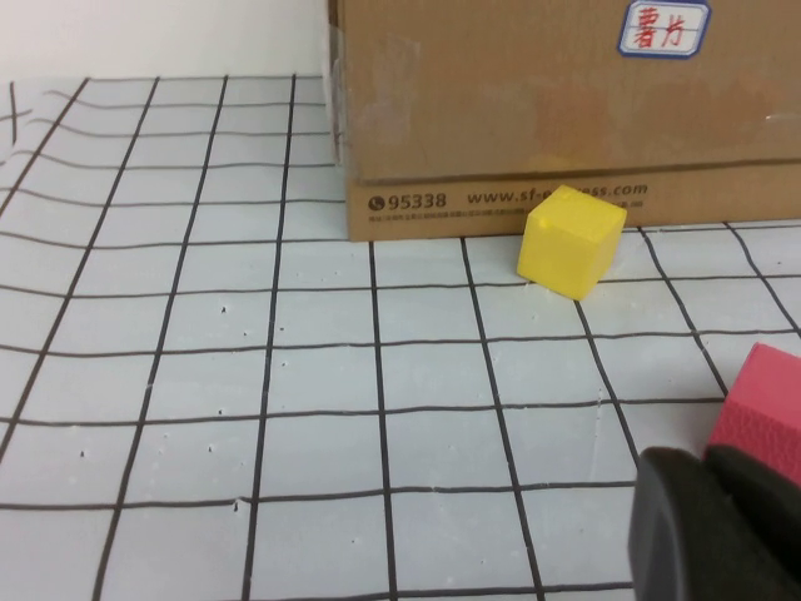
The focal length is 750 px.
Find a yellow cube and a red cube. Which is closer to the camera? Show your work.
Yellow cube: pixel (572, 242), depth ≈ 35.1 cm
Red cube: pixel (764, 406), depth ≈ 27.1 cm
Depths: 27.1 < 35.1
Closer to the camera: red cube
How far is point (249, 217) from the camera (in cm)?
42.2
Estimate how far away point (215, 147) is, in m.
0.482
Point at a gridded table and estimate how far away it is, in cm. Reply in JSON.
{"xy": [314, 377], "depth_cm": 32.8}
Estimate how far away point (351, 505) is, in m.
0.279
